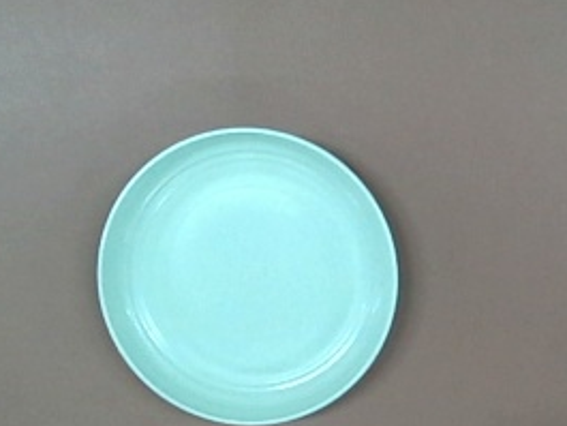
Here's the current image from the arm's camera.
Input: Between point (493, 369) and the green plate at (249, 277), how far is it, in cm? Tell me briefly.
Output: I get 18.0 centimeters.
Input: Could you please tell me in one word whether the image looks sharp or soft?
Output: Soft
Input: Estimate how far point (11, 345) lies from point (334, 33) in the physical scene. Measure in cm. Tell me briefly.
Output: Just about 31.3 centimeters.
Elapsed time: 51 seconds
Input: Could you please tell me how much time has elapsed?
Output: 51 seconds
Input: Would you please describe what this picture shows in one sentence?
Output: A round, pale turquoise-green plate rests on a plain brownish-grey surface, seen from above.
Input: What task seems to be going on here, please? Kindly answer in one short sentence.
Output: No task is clearly under way, as nothing is being handled in view.
